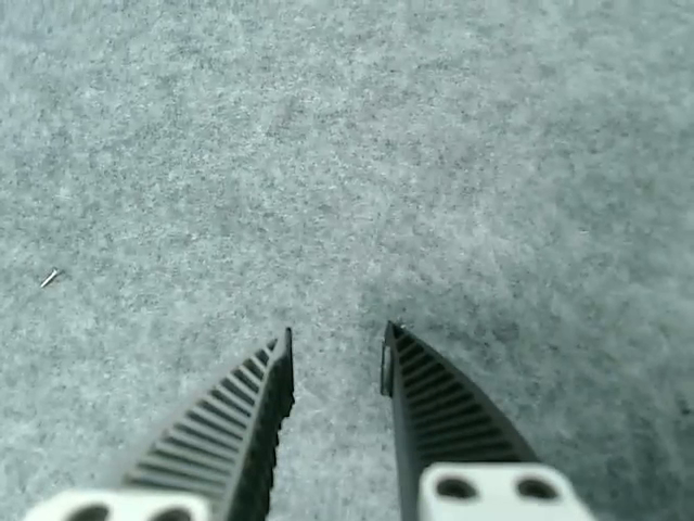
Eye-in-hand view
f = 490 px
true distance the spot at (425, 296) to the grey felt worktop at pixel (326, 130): 2.4in.
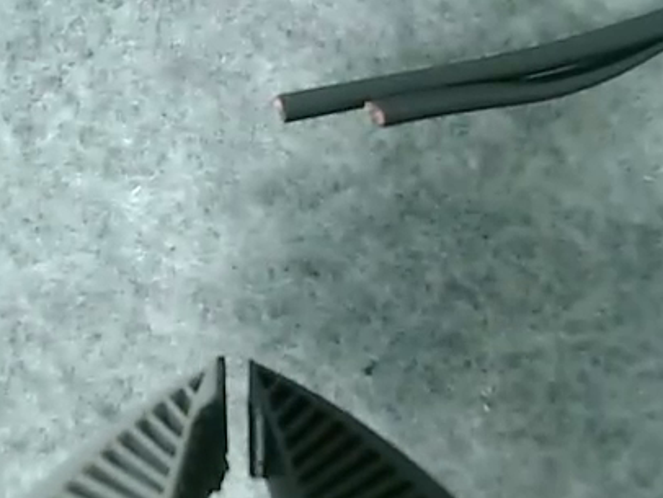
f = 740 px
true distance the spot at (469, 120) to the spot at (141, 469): 2.9in.
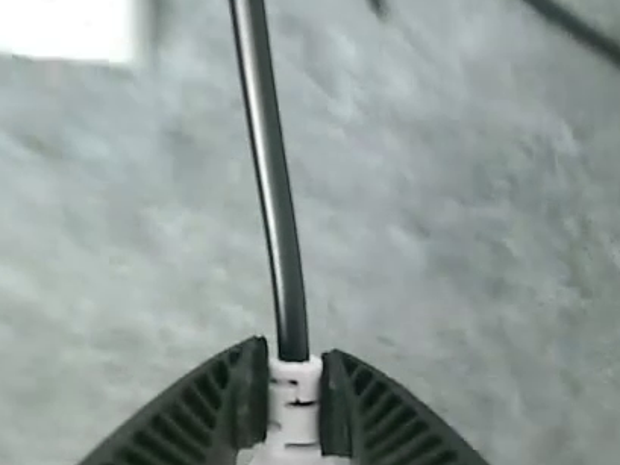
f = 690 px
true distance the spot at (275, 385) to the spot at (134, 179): 4.2in.
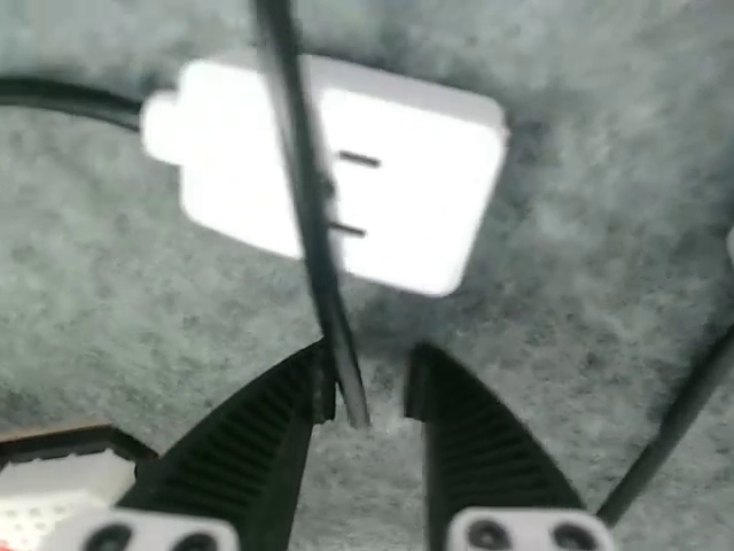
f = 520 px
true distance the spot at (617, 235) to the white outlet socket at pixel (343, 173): 2.3in.
